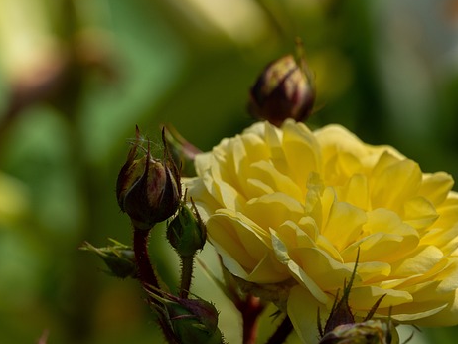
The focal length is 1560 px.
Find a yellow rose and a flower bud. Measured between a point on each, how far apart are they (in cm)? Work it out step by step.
Yellow rose: pixel (338, 219), depth ~ 32.3 cm
Flower bud: pixel (148, 187), depth ~ 30.7 cm
Gap in the image plane ~ 3.8 cm
Depth gap = 32.3 - 30.7 = 1.6 cm
Distance = sqrt(gap in the image plane**2 + depth gap**2) = sqrt(3.8**2 + 1.6**2) = 4.1 cm
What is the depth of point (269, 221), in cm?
32.3
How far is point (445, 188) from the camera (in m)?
0.34
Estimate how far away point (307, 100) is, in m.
0.37
